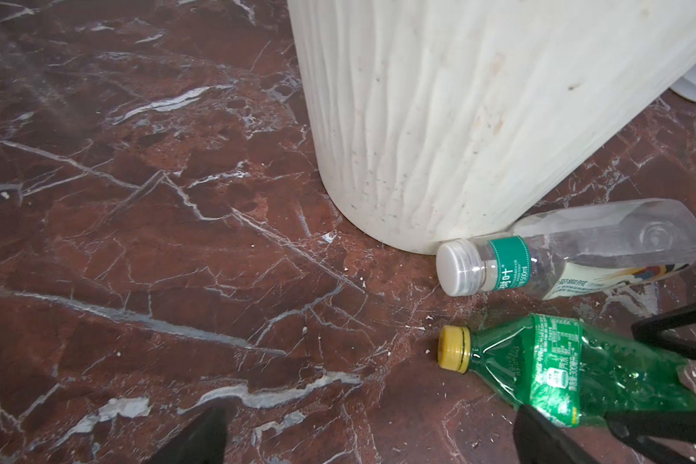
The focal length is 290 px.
The bin @ column 472, row 112 — how much sideways and how much up or down to line up, in centimetres?
4.7 to the right; 8.4 up

How far should the end effector advance along its axis to be level with the bin @ column 472, row 112, in centimetres? Number only.
7.6

